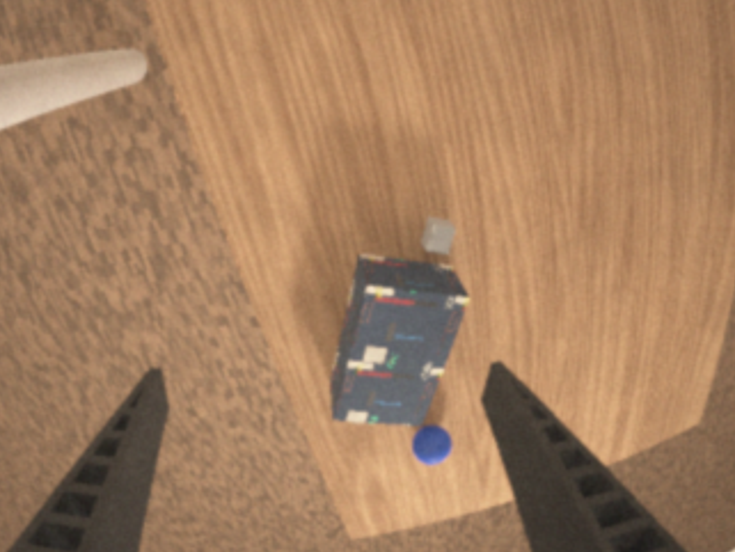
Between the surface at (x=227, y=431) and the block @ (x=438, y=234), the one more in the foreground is the block @ (x=438, y=234).
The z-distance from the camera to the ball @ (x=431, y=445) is 43.9 centimetres.
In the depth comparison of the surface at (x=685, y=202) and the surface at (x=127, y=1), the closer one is the surface at (x=685, y=202).
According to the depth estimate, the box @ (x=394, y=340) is 35.3 centimetres from the camera.
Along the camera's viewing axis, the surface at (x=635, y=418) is 52.2 centimetres out.
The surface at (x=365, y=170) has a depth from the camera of 34.3 centimetres.
